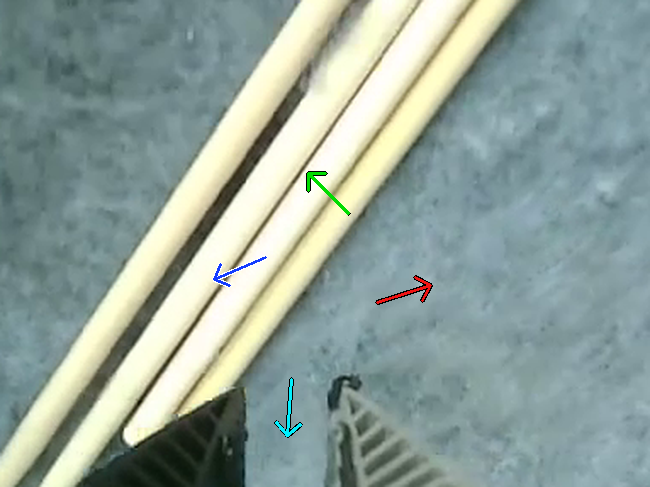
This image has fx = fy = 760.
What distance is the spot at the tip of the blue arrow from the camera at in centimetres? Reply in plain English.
The camera is 12.4 centimeters from the spot at the tip of the blue arrow.

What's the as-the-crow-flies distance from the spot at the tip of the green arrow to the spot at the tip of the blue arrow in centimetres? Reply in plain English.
Best guess: 2.3 centimeters.

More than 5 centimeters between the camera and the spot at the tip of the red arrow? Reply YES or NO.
YES

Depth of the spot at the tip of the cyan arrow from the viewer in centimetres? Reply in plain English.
The camera is 14.2 centimeters from the spot at the tip of the cyan arrow.

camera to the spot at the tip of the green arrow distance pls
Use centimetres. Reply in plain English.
11.8 centimeters, roughly.

